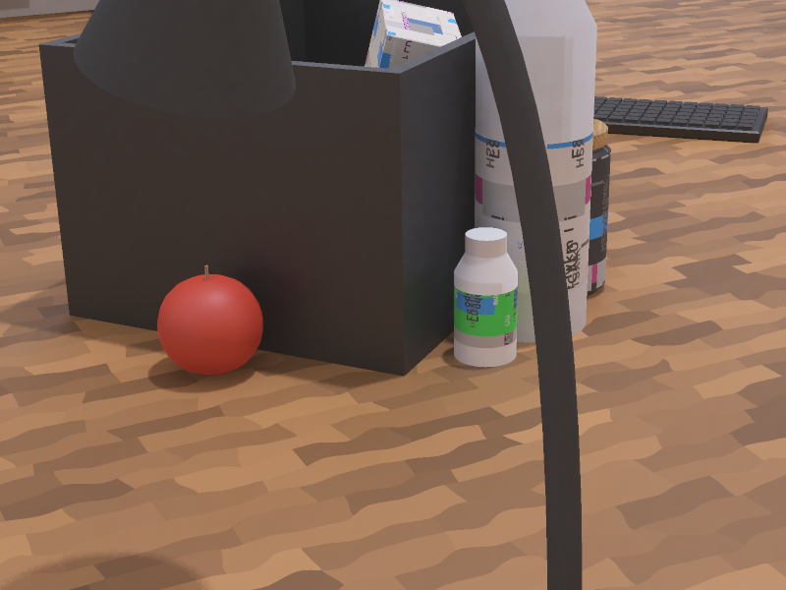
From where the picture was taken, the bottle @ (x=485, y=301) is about 95.0 centimetres away.
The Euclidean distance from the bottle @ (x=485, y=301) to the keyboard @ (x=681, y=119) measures 72.5 centimetres.
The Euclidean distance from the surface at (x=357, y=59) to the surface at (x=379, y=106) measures 44.7 centimetres.
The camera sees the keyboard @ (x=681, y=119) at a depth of 158.4 centimetres.
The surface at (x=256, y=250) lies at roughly 97.5 centimetres from the camera.
